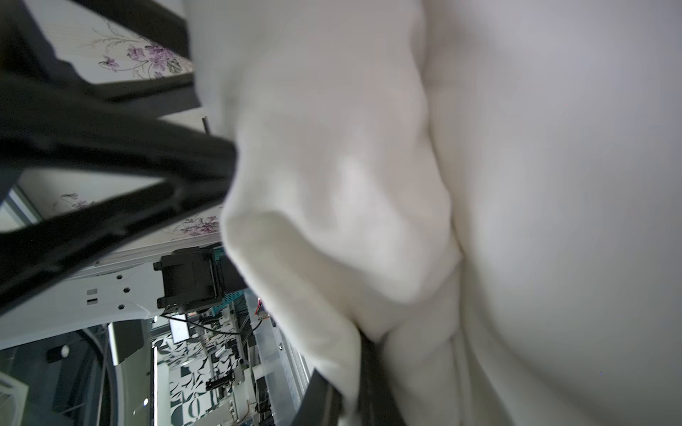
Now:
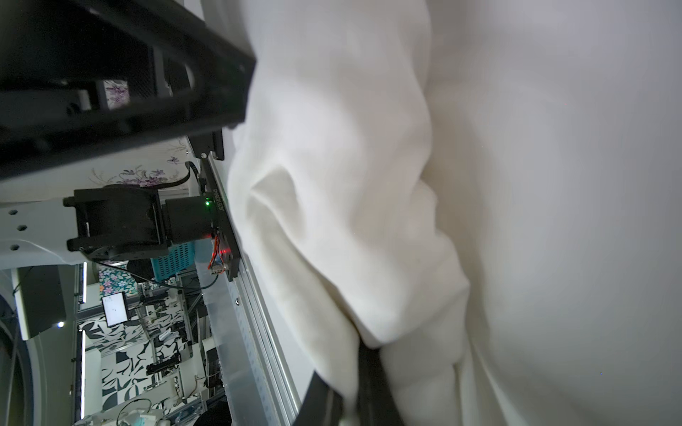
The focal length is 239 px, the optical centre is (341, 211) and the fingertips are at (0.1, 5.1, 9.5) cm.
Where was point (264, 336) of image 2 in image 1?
[301, 374]
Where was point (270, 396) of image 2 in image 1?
out of view
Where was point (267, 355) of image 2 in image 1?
[303, 387]
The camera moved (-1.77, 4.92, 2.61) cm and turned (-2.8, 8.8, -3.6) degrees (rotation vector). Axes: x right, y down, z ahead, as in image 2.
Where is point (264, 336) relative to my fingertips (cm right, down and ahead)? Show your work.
Same point in image 1: (301, 374)
Lens distortion: small, but non-square pixels can throw off triangulation
Depth by eye ≈ 27.4 cm
Right of the camera ≈ -8.9 cm
Down from the camera ≈ 13.3 cm
From the fingertips = (right, down, depth) - fingertips = (-8.9, 13.3, 27.4) - (0.1, 5.1, 9.5) = (-9.0, 8.2, 17.9) cm
Would closing now pinch that exact spot? no
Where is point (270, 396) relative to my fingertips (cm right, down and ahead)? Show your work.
Same point in image 1: out of view, so can't triangulate
Depth by eye ≈ 28.8 cm
Right of the camera ≈ -8.6 cm
Down from the camera ≈ 20.7 cm
From the fingertips = (right, down, depth) - fingertips = (-8.6, 20.7, 28.8) - (0.1, 5.1, 9.5) = (-8.7, 15.6, 19.3) cm
Would closing now pinch that exact spot? no
